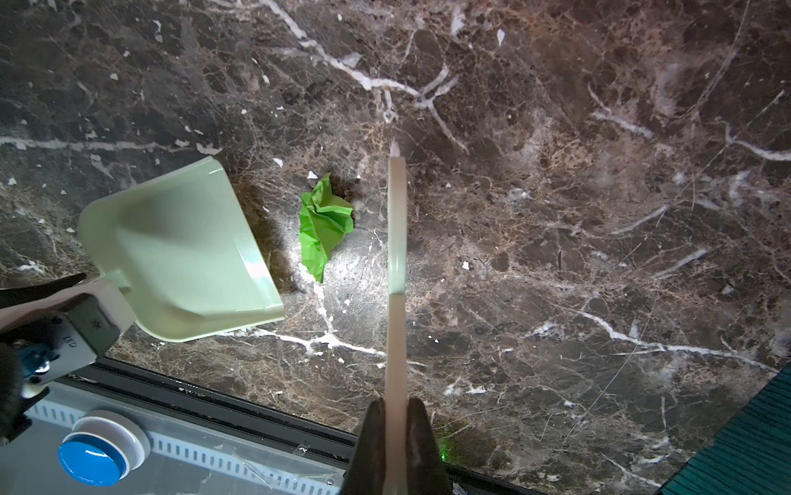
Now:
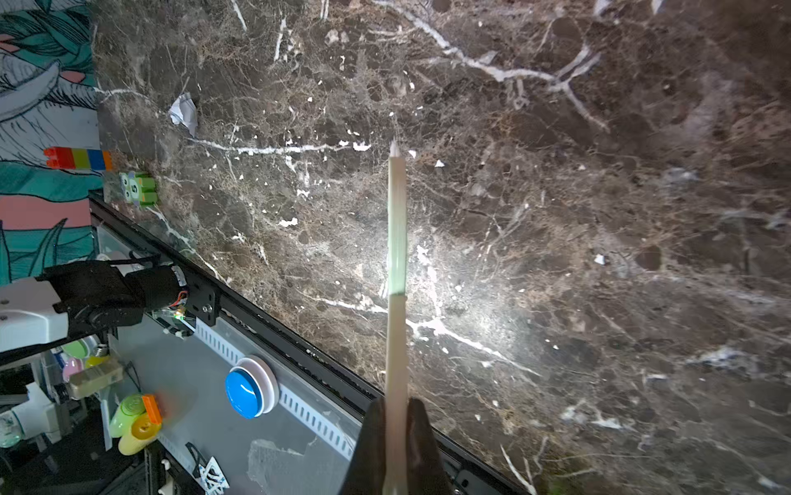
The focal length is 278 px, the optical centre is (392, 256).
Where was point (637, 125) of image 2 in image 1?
[489, 149]
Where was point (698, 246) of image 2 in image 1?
[532, 251]
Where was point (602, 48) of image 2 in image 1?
[459, 71]
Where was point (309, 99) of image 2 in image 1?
[113, 76]
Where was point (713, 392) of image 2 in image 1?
[540, 354]
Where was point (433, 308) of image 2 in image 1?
[324, 324]
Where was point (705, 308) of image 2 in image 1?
[536, 296]
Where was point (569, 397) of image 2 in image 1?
[449, 377]
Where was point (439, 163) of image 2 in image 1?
[311, 175]
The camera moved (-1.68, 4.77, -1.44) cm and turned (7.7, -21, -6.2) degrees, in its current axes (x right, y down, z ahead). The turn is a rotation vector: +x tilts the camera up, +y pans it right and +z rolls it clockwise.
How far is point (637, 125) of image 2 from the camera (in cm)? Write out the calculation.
In image 1: (489, 149)
Lens distortion: small
Corrected for the turn = (489, 149) rotated by (-7.7, 21, 6.2) degrees = (631, 190)
Disparity in y = 190 - 125 = 65 px
Pixels from centre = 190 - 256 = -66 px
Depth = (focal length * move down - pixels from centre * move ahead) / disparity = (278 * 4.77 - (-66) * (-1.44)) / 65 = (1326.06 - 95.04) / 65 = 1231.02 / 65 = 18.9 cm
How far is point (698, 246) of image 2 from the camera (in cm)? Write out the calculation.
In image 1: (532, 251)
Lens distortion: small
Corrected for the turn = (532, 251) rotated by (-7.7, 21, 6.2) degrees = (698, 321)
Disparity in y = 321 - 246 = 75 px
Pixels from centre = 321 - 256 = 65 px
Depth = (focal length * move down - pixels from centre * move ahead) / disparity = (278 * 4.77 - 65 * (-1.44)) / 75 = (1326.06 - (-93.6)) / 75 = 1419.66 / 75 = 18.9 cm
